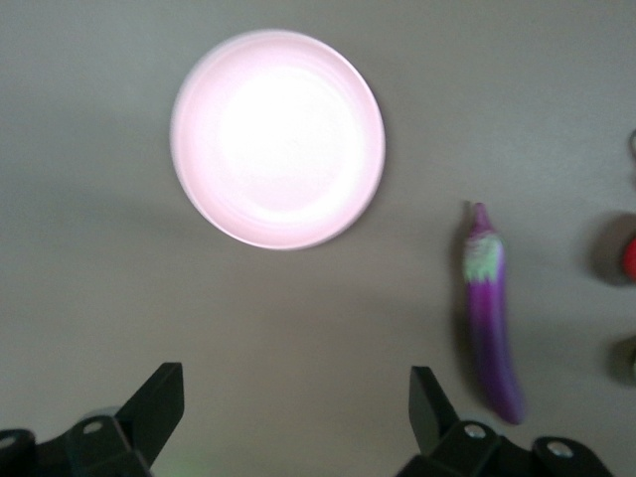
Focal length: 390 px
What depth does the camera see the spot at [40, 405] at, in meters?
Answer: around 0.479m
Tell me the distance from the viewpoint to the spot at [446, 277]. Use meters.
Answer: around 0.407m
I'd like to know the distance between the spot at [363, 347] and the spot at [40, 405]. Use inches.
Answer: around 16.2in
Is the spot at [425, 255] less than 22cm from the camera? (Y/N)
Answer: N
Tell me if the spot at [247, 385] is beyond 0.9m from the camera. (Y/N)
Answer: N
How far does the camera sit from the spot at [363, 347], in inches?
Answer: around 17.0in
